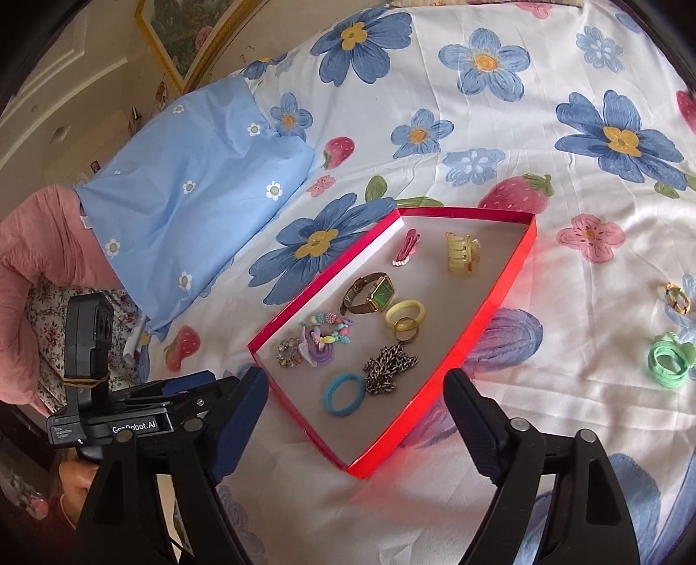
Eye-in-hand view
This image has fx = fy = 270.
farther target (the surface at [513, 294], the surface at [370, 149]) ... the surface at [370, 149]
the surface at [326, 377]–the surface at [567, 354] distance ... 204 millimeters
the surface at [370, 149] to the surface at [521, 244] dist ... 493 millimeters
